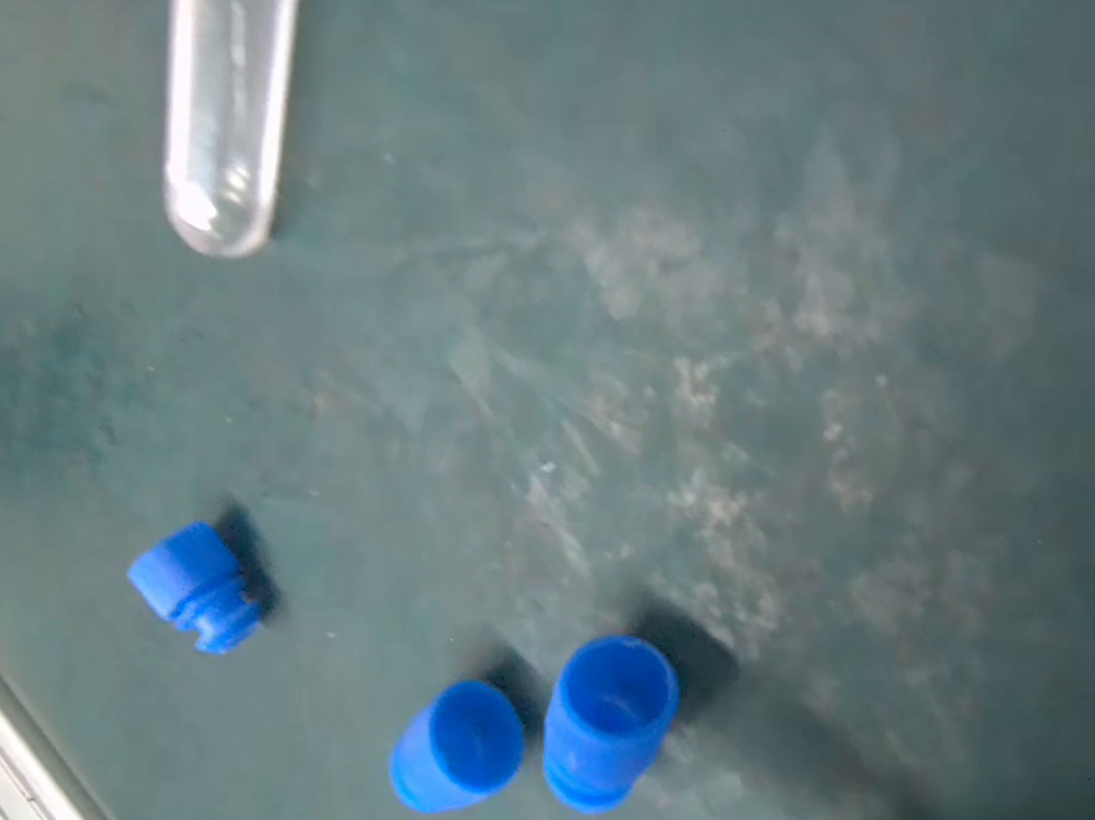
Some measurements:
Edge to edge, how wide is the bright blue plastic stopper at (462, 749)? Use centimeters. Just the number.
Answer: 2.0
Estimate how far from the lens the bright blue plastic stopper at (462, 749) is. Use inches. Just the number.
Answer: 4.9
